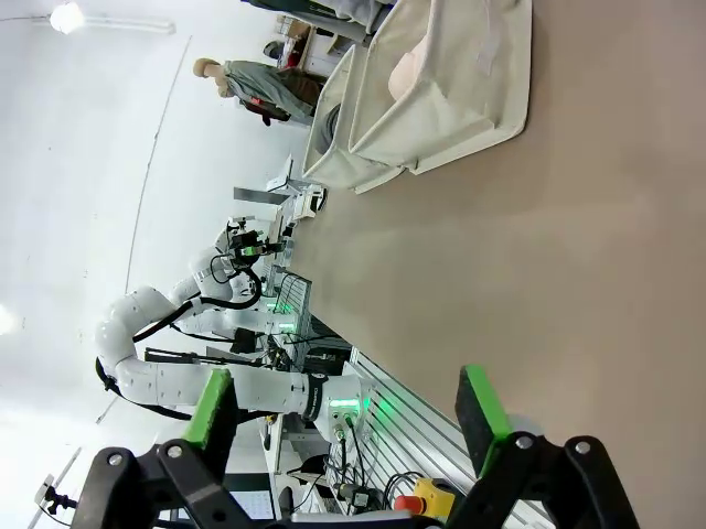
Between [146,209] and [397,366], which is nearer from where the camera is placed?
[397,366]

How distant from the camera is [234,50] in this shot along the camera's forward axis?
188.40 inches

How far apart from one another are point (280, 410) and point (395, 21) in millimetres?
881

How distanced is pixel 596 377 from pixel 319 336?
2.029 meters

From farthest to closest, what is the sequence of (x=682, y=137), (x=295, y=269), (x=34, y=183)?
(x=34, y=183) → (x=295, y=269) → (x=682, y=137)

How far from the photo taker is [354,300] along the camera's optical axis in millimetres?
809

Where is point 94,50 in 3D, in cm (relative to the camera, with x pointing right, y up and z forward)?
(-355.4, 304.1, 402.9)

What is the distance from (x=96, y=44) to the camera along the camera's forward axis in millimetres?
4040

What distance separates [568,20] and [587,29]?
37 millimetres

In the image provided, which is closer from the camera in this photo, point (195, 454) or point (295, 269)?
point (195, 454)

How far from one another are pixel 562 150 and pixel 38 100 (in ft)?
19.467

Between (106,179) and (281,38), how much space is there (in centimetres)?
296.2

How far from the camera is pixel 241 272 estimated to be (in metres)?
1.147

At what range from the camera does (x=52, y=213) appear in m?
3.795

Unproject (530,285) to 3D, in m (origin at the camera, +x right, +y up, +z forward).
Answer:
(0.164, -0.013, 0.348)

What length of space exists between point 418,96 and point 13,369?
17.502 feet

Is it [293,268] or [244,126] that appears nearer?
[293,268]

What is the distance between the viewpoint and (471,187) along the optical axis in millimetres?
471

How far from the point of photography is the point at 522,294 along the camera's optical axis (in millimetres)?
355

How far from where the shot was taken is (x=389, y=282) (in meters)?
0.658

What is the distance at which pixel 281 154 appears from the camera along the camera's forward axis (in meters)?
4.880

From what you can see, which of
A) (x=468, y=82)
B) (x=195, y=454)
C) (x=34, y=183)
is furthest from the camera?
(x=34, y=183)

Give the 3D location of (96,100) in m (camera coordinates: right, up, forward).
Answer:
(-3.307, 2.202, 4.047)
